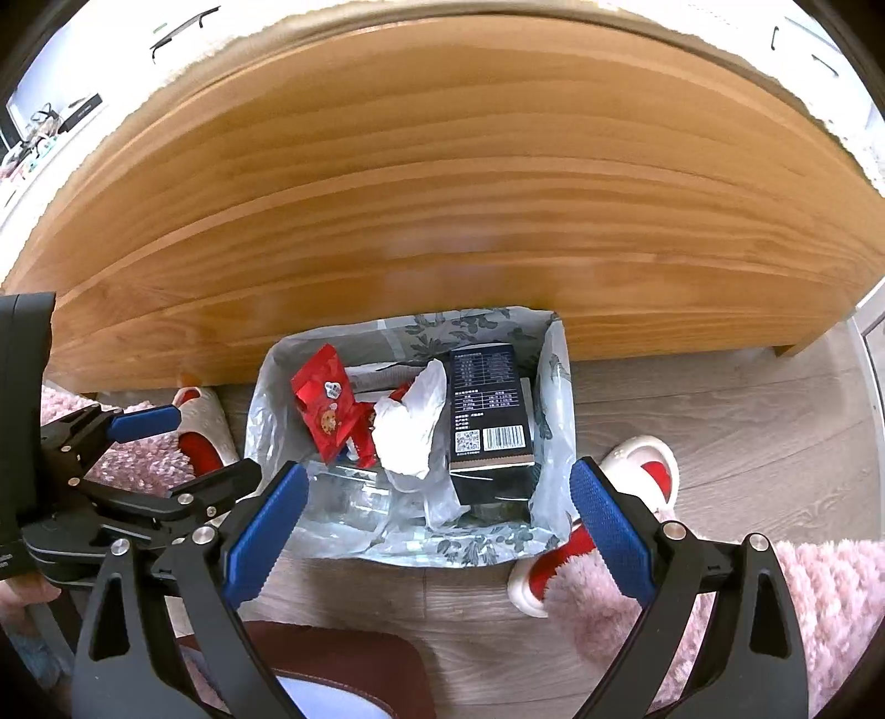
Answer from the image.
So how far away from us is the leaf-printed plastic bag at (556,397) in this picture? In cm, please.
About 24.1 cm.
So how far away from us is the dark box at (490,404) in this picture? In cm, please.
About 25.6 cm.
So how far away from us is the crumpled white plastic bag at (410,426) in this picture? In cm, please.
About 27.4 cm.
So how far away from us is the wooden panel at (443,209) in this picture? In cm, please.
About 18.1 cm.
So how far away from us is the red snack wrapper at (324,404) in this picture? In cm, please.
About 26.6 cm.
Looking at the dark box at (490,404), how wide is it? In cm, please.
About 5.7 cm.
